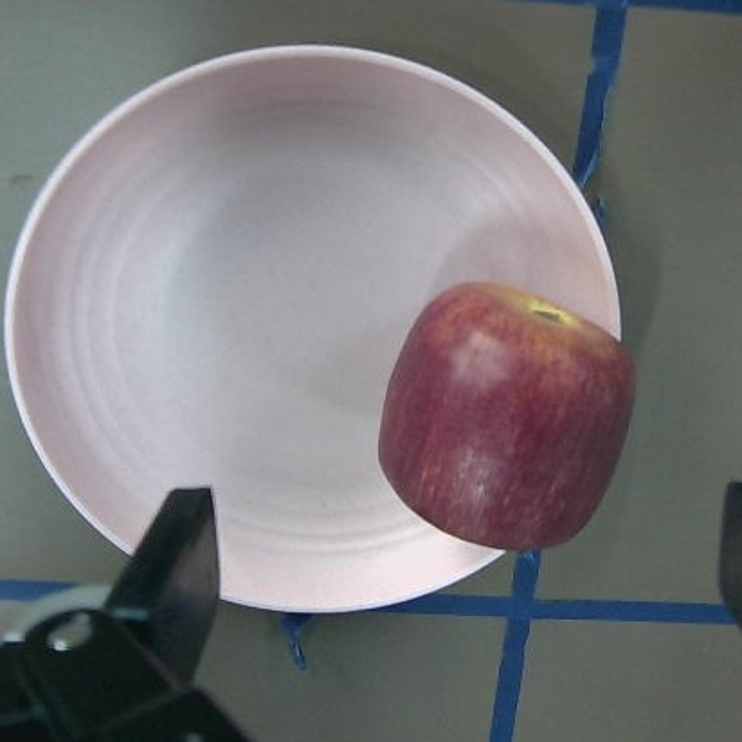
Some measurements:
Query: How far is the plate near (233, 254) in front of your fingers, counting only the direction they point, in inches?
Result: around 5.3 inches
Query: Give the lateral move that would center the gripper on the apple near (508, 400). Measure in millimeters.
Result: right 15 millimeters
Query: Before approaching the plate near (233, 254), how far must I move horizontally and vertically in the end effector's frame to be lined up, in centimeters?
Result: left 7.3 centimeters, then up 2.9 centimeters
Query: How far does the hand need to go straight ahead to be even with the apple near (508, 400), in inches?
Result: around 2.9 inches
